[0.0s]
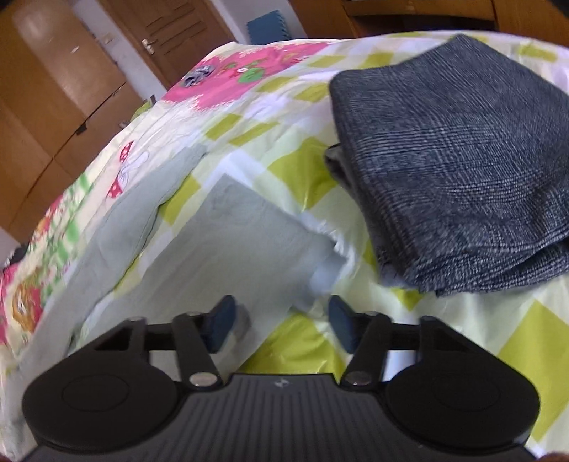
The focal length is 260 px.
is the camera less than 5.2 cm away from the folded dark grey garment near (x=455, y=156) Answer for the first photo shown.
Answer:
No
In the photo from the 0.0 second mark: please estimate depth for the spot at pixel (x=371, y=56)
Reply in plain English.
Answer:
The spot at pixel (x=371, y=56) appears at a camera distance of 31.5 cm.
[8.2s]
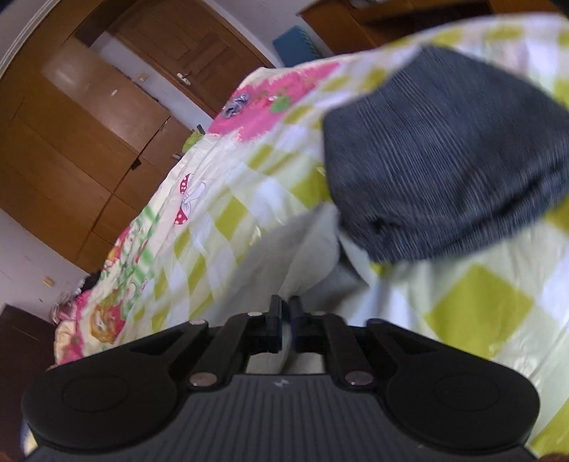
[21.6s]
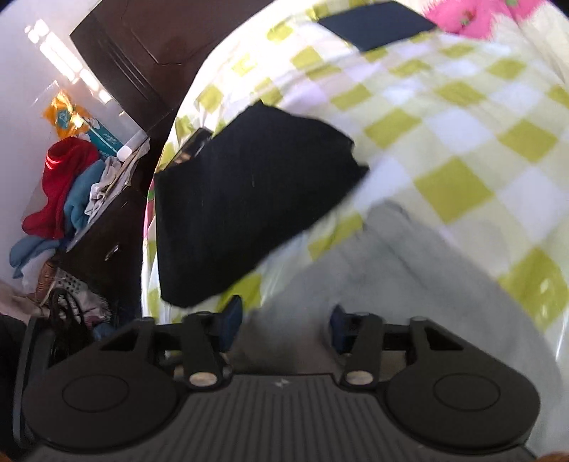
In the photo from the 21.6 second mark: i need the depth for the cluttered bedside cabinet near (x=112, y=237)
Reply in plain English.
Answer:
Measured from the camera, the cluttered bedside cabinet near (x=112, y=237) is 67.9 cm away.
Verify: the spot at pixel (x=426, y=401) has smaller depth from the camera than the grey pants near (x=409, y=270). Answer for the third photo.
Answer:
Yes
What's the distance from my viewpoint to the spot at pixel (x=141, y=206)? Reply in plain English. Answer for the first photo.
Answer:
From the lens, the spot at pixel (x=141, y=206) is about 30.8 cm away.
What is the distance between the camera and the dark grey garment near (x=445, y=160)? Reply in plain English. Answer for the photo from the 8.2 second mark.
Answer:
The dark grey garment near (x=445, y=160) has a depth from the camera of 16.1 cm.
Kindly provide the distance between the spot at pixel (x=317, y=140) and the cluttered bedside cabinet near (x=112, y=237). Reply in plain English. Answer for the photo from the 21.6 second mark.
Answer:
The real-world distance between the spot at pixel (x=317, y=140) and the cluttered bedside cabinet near (x=112, y=237) is approximately 69.2 cm.
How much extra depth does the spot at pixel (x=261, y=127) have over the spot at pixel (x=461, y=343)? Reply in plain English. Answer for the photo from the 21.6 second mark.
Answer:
The extra depth of the spot at pixel (x=261, y=127) over the spot at pixel (x=461, y=343) is 23.2 cm.
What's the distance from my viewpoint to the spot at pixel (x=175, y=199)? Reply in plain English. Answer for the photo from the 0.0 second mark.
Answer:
The camera sees the spot at pixel (x=175, y=199) at a depth of 27.3 cm.
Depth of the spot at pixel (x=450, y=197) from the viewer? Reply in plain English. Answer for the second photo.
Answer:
The image puts the spot at pixel (x=450, y=197) at a depth of 15.2 cm.
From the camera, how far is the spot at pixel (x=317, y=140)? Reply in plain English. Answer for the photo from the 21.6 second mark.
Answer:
The spot at pixel (x=317, y=140) sits 24.4 cm from the camera.
